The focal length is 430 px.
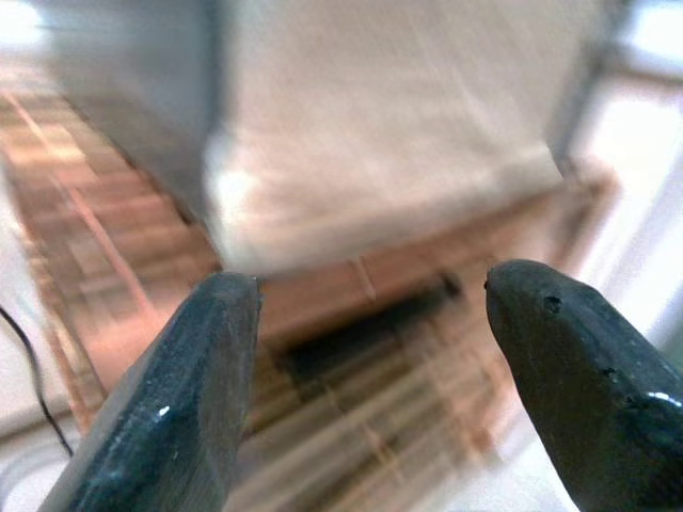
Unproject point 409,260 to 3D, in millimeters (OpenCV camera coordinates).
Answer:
(48, 2, 295)

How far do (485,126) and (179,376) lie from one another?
28.9 cm

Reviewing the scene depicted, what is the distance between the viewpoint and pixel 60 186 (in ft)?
1.007

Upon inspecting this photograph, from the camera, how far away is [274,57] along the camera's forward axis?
0.184 m

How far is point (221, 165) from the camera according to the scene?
8.38 inches

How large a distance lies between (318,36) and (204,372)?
0.169 metres

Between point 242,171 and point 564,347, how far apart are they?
173 mm

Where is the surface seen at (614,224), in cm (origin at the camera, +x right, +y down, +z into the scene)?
(37.8, -4.6, 58.3)

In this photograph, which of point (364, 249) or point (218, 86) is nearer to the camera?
point (218, 86)

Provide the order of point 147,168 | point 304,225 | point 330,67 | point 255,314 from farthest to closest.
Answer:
point 147,168, point 304,225, point 330,67, point 255,314

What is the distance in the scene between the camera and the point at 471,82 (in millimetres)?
263

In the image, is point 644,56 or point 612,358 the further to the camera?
point 644,56

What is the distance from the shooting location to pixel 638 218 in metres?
0.581

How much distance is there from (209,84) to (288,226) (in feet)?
0.265

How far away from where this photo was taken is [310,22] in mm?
181

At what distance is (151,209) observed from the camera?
0.296m

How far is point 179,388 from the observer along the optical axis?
0.193 ft
